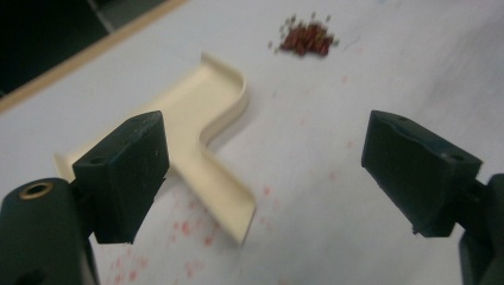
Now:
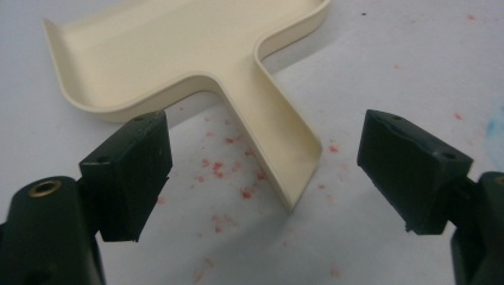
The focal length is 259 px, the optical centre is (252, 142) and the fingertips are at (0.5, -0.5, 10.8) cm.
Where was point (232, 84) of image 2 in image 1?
[190, 164]
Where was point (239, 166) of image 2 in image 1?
[200, 222]
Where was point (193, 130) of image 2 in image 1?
[164, 203]
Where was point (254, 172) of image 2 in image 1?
[212, 224]
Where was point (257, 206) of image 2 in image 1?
[217, 248]
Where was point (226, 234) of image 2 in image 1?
[196, 275]
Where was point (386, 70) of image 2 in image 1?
[296, 128]
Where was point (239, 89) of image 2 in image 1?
[195, 166]
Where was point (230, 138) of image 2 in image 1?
[191, 203]
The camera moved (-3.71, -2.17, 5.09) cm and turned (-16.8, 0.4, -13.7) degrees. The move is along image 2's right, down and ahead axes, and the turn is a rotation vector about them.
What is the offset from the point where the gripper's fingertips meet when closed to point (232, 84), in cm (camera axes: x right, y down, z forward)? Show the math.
Match in image 1: (190, 164)
Lens distortion: small
Without the rotation = (190, 164) rotated by (16.8, -0.4, 13.7) degrees = (192, 72)
Disparity in x = 192 - 232 = -40 px
Pixels from centre = 192 - 252 = -60 px
Depth = (focal length * move right - pixels from centre * move ahead) / disparity = (259 * (-3.71) - (-60) * 5.09) / (-40) = (-960.89 - (-305.4)) / (-40) = -655.49 / (-40) = 16.4 cm
Right of the camera = (x - centre x) * depth / focal length = (232 - 252) * 16.4 / 259 = -1.3 cm
Down from the camera = (y - centre y) * depth / focal length = (84 - 142) * 16.4 / 259 = -3.7 cm
From the fingertips = (right, down, depth) - fingertips = (-1.3, -3.7, 16.4) - (0.5, -0.5, 10.8) = (-1.8, -3.2, 5.6) cm
If I closed now, would that point be between the fingertips? no
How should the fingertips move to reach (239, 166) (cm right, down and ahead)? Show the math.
Match in image 1: (200, 222)
Lens distortion: small
Without the rotation = (200, 222) rotated by (16.8, -0.4, 13.7) degrees = (192, 130)
Disparity in x = 192 - 239 = -47 px
Pixels from centre = 192 - 252 = -60 px
Depth = (focal length * move right - pixels from centre * move ahead) / disparity = (259 * (-3.71) - (-60) * 5.09) / (-47) = (-960.89 - (-305.4)) / (-47) = -655.49 / (-47) = 13.9 cm
Right of the camera = (x - centre x) * depth / focal length = (239 - 252) * 13.9 / 259 = -0.7 cm
Down from the camera = (y - centre y) * depth / focal length = (166 - 142) * 13.9 / 259 = 1.3 cm
From the fingertips = (right, down, depth) - fingertips = (-0.7, 1.3, 13.9) - (0.5, -0.5, 10.8) = (-1.2, 1.8, 3.1) cm
If I closed now, would that point be between the fingertips? no
